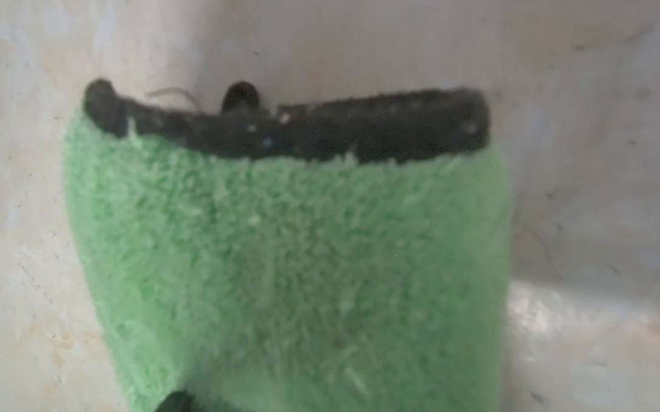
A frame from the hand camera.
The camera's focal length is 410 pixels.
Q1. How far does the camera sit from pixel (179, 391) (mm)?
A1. 89 millimeters

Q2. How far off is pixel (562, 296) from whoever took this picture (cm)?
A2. 11.4 centimeters

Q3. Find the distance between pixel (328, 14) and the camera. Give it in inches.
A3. 4.5 inches

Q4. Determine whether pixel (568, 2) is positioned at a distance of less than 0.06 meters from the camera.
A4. No

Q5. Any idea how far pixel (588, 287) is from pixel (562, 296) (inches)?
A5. 0.3 inches

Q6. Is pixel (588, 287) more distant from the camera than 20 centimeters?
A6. No

